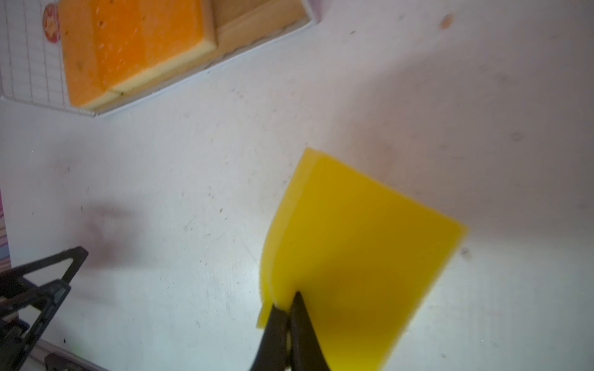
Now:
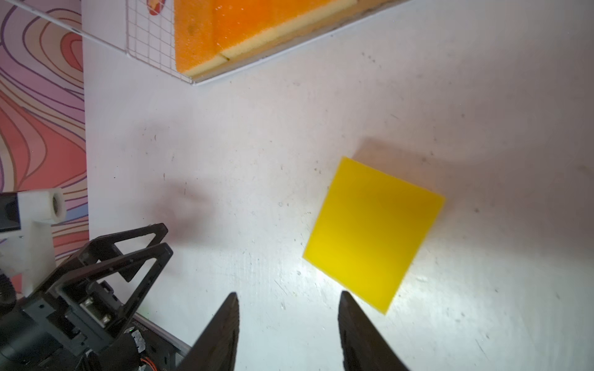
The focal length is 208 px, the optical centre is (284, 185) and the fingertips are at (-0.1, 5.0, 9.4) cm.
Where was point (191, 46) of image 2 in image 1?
[81, 82]
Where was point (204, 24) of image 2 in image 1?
[90, 62]
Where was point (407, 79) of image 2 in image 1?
[267, 113]
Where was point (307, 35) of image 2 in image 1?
[186, 73]
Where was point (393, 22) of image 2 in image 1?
[250, 63]
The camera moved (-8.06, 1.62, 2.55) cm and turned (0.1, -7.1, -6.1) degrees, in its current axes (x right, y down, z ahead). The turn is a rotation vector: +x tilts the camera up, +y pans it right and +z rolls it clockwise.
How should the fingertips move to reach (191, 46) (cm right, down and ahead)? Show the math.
Same point in image 1: (81, 82)
Lens distortion: small
With the camera's turn undone = (81, 82) rotated by (-0.1, 7.1, 6.1) degrees = (137, 75)
Disparity in x = 137 − 191 = -54 px
Pixels from centre = 137 − 284 = -147 px
Depth = (focal length × move right − pixels from centre × move ahead) / disparity = (208 × (-8.06) − (-147) × 2.55) / (-54) = (-1676.48 − (-374.85)) / (-54) = -1301.63 / (-54) = 24.1 cm
Right of the camera ≈ -10.7 cm
Down from the camera ≈ -15.1 cm
From the fingertips = (right, down, depth) − fingertips = (-10.7, -15.1, 24.1) − (-0.1, 5.0, 9.4) = (-10.6, -20.1, 14.7) cm
Between the fingers? no
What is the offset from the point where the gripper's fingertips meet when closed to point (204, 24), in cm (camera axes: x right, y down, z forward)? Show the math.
Same point in image 1: (90, 62)
Lens distortion: small
With the camera's turn undone = (90, 62) rotated by (-0.1, 7.1, 6.1) degrees = (146, 57)
Disparity in x = 146 − 204 = -58 px
Pixels from centre = 146 − 284 = -138 px
Depth = (focal length × move right − pixels from centre × move ahead) / disparity = (208 × (-8.06) − (-138) × 2.55) / (-58) = (-1676.48 − (-351.9)) / (-58) = -1324.58 / (-58) = 22.8 cm
Right of the camera ≈ -8.8 cm
Down from the camera ≈ -16.5 cm
From the fingertips = (right, down, depth) − fingertips = (-8.8, -16.5, 22.8) − (-0.1, 5.0, 9.4) = (-8.7, -21.5, 13.4) cm
Between the fingers? no
